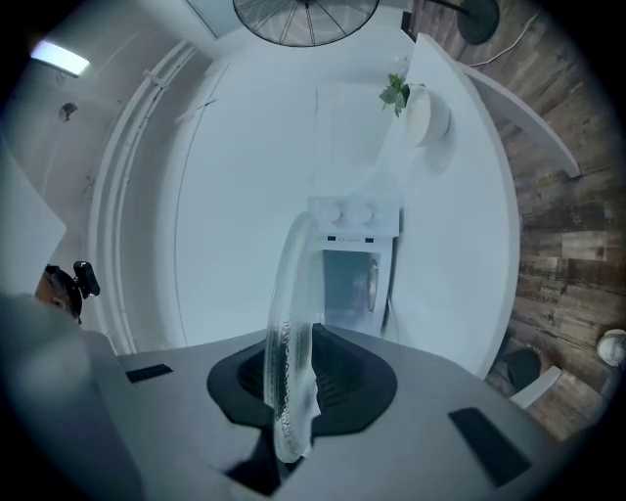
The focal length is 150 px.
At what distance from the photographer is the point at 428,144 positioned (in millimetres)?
172

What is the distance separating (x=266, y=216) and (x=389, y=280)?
2.189 ft

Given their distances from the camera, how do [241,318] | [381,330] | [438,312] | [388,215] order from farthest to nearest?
[241,318], [381,330], [388,215], [438,312]

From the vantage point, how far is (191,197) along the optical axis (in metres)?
0.891

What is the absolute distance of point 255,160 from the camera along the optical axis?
78.2 centimetres

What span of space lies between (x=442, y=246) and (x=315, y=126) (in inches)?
35.49

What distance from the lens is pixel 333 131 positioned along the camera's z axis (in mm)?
689

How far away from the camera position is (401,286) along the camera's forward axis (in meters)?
0.345

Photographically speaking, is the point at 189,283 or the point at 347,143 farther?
the point at 189,283

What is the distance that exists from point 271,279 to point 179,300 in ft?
3.044

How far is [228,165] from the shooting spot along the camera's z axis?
32.36 inches

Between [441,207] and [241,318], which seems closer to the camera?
[441,207]

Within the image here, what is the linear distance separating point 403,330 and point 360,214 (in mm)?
304

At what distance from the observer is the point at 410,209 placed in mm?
306

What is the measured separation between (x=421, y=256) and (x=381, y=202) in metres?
0.166

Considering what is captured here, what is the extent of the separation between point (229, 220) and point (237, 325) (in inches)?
26.62

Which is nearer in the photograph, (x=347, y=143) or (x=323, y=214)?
(x=323, y=214)

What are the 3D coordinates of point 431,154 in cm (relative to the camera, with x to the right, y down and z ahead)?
(21.7, -17.7, 19.4)

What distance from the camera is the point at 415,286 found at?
27.4cm

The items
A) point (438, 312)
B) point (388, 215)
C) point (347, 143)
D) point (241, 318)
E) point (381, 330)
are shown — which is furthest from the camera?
point (241, 318)

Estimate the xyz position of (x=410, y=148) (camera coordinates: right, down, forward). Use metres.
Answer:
(0.232, -0.244, 0.268)

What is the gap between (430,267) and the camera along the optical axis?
222 millimetres

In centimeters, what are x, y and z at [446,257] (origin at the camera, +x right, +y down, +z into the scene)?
(20.7, 0.9, 18.1)
